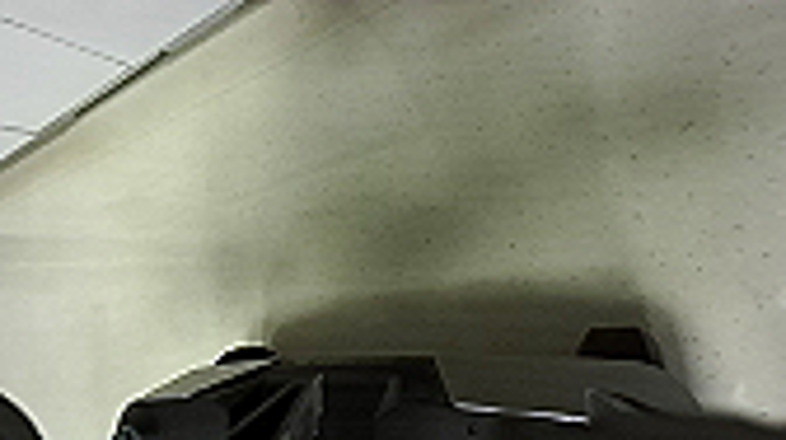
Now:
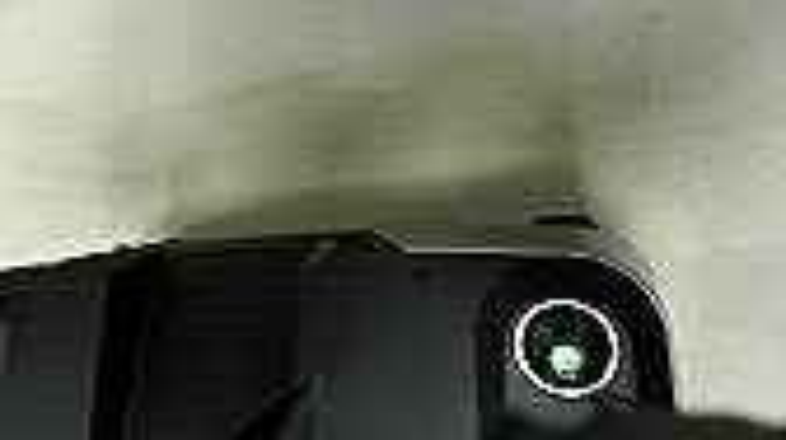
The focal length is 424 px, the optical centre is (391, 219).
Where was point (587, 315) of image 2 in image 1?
out of view
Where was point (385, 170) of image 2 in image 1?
[448, 274]
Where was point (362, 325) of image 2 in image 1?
out of view
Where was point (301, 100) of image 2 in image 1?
[368, 213]
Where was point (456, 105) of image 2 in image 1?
[505, 212]
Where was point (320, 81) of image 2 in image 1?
[382, 196]
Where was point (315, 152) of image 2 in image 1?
[383, 258]
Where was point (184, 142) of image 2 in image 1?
[274, 253]
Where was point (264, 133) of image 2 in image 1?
[338, 243]
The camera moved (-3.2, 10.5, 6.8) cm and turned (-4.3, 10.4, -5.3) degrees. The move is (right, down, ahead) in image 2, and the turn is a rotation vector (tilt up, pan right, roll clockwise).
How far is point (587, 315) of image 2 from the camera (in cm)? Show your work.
Match in image 1: out of view, so can't triangulate
Estimated depth: about 22.9 cm
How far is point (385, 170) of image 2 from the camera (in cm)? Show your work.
Match in image 1: (448, 274)
Lens distortion: small
With the camera's turn undone = (448, 274) rotated by (4.3, -10.4, 5.3) degrees = (367, 243)
Parallax in y = 243 - 170 = 73 px
Pixels from centre = 243 - 219 = 24 px
Depth = (focal length * move down - pixels from centre * move ahead) / parallax = (424 * 10.5 - 24 * 6.8) / 73 = (4452 - 163.2) / 73 = 4288.8 / 73 = 58.8 cm
